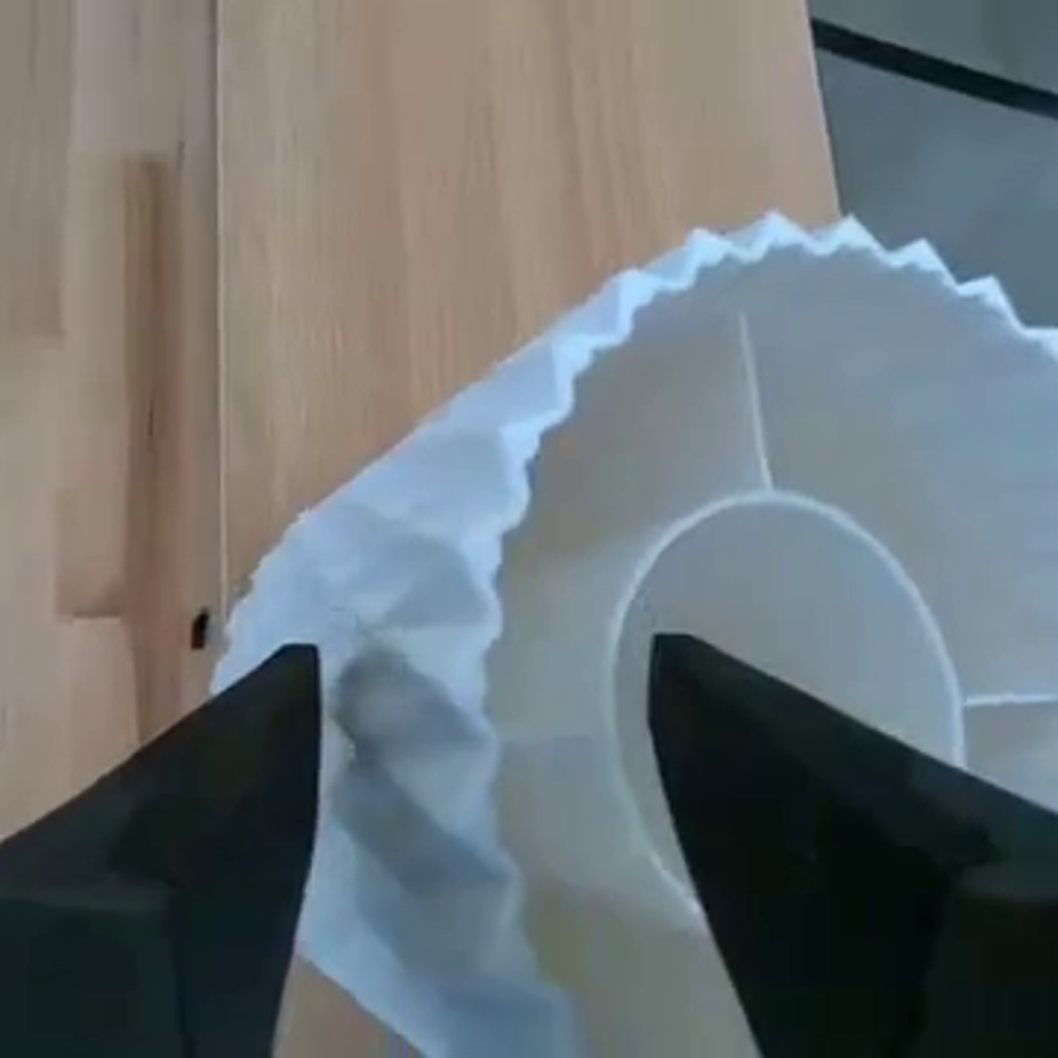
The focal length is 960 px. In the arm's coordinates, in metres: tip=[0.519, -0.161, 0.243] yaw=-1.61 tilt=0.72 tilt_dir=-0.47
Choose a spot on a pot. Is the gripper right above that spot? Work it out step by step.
Pot: at (409, 750)
Going straight down, the gripper lands at: (186, 768)
Gap right in the image ≈ -0.012 m (measured parallel to the ground, though from here the point appears right of the landing spot)
Gap up in the image ≈ -0.006 m
Image right, in the arm's axes = (cos(yaw), sin(yaw)) = (cos(-1.61), sin(-1.61)) = (-0.039, -0.999)
Image up, in the arm's axes = (-sin(yaw), cos(yaw)) = (0.999, -0.039)
Move = gap right * image right + gap up * image up = -0.012 * (-0.039, -0.999) + (-0.006) * (0.999, -0.039) = (-0.006, 0.012) m
Target = tip + move = (0.519, -0.161) + (-0.006, 0.012) = (0.513, -0.149) m
Length of the move = sqrt((-0.006)^2 + 0.012^2) = 0.013 m
Lined up (within 0.02 m)? 0.013 < 0.02, so yes
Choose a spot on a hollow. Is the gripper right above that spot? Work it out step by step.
Hollow: at (830, 633)
Going straight down, the gripper lands at: (186, 768)
Gap right in the image ≈ 0.083 m
Gap up in the image ≈ 0.017 m
Image right, in the arm's axes = (cos(yaw), sin(yaw)) = (cos(-1.61), sin(-1.61)) = (-0.039, -0.999)
Image up, in the arm's axes = (-sin(yaw), cos(yaw)) = (0.999, -0.039)
Move = gap right * image right + gap up * image up = 0.083 * (-0.039, -0.999) + 0.017 * (0.999, -0.039) = (0.014, -0.084) m
Target = tip + move = (0.519, -0.161) + (0.014, -0.084) = (0.533, -0.245) m
Length of the move = sqrt(0.014^2 + (-0.084)^2) = 0.085 m
Lined up (within 0.02 m)? 0.085 >= 0.02, so no
